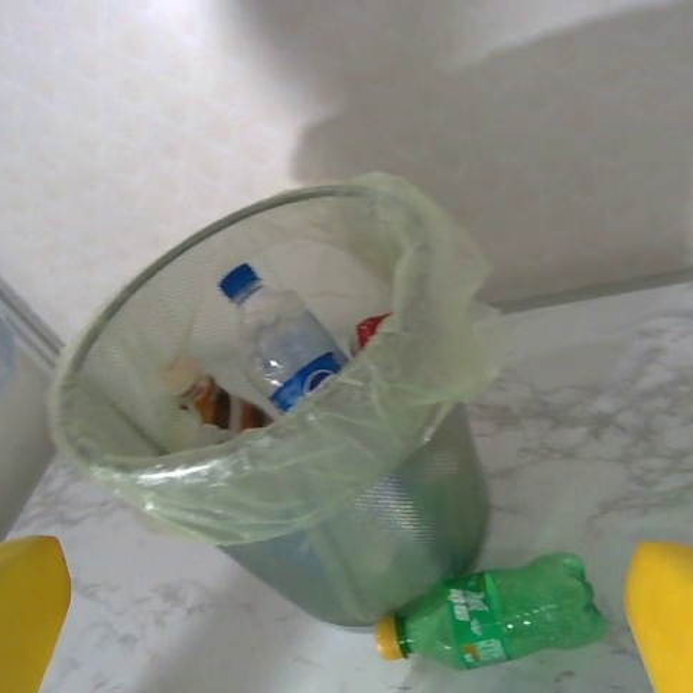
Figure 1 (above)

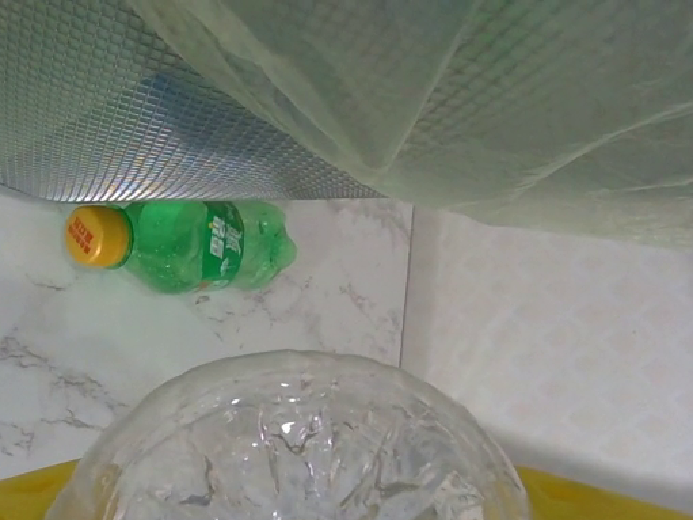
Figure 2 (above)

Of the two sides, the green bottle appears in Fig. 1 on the right.
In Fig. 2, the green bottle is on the left.
